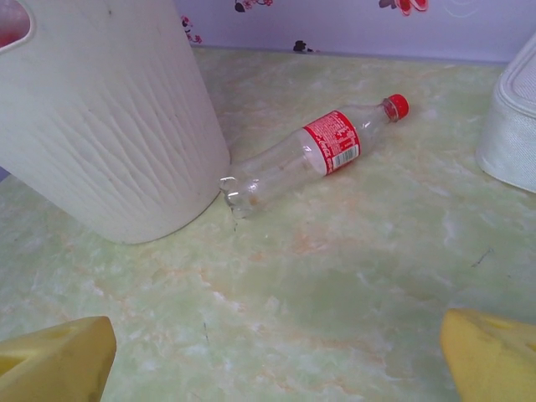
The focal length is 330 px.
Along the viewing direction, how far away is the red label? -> The depth is 35.7 cm.
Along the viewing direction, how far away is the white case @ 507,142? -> The depth is 29.8 cm.
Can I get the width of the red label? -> The red label: about 4.4 cm.
